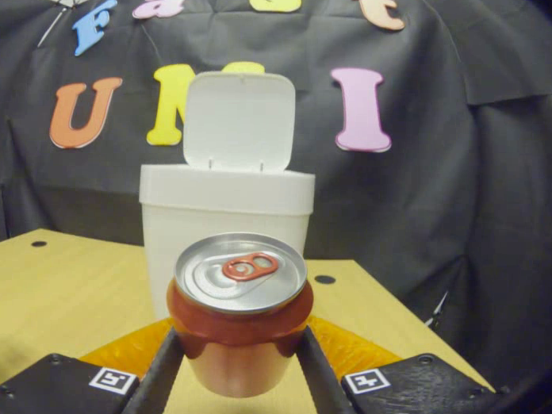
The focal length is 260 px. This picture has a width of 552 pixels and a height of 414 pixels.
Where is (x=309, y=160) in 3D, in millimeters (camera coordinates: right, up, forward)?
(97, 146, 698)

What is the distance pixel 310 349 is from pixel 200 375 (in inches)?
2.77

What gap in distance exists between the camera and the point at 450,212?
699 mm

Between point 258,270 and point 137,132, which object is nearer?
point 258,270

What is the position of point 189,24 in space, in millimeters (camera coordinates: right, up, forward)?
(-277, 749, 642)

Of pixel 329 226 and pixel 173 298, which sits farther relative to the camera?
pixel 329 226

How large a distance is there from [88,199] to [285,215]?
74.1 cm

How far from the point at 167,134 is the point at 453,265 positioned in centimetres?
107.3

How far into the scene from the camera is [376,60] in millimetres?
651

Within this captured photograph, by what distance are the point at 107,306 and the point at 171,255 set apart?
0.880ft

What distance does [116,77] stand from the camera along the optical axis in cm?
63.6

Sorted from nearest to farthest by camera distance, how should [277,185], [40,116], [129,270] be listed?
1. [277,185]
2. [129,270]
3. [40,116]

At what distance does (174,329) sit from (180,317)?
0.031 m

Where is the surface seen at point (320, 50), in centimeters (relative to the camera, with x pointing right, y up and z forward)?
(16.7, 57.6, 67.4)

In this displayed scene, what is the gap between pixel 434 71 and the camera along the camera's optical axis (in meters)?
0.635

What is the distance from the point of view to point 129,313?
0.369m

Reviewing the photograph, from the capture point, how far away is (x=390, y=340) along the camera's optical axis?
36.0 cm

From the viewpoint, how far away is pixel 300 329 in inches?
4.10

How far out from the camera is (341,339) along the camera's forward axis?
0.109 m

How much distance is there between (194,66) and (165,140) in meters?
0.297

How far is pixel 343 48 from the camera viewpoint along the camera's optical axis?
666mm

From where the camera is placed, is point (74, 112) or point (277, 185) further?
point (74, 112)

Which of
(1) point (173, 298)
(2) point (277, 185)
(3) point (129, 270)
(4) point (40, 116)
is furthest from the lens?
(4) point (40, 116)
